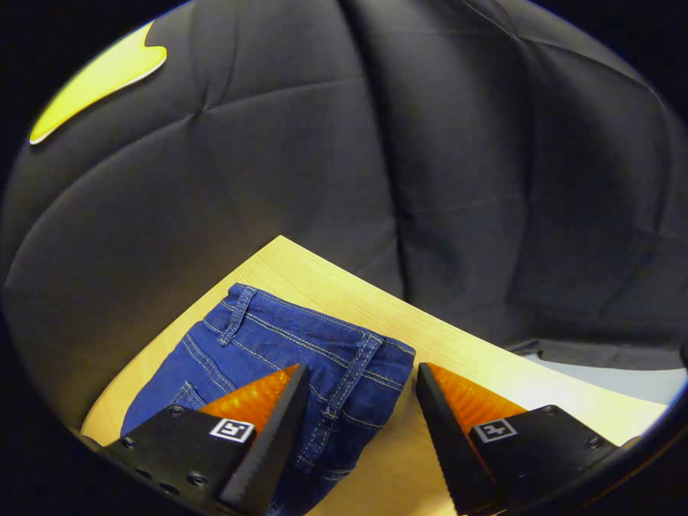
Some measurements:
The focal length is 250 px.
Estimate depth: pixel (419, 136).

~16.0 in

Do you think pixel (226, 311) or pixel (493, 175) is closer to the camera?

pixel (226, 311)

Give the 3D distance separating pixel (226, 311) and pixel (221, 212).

~4.7 in

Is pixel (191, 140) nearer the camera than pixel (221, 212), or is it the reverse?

pixel (191, 140)

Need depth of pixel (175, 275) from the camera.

~8.9 in

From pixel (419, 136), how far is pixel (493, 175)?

~6.9 in

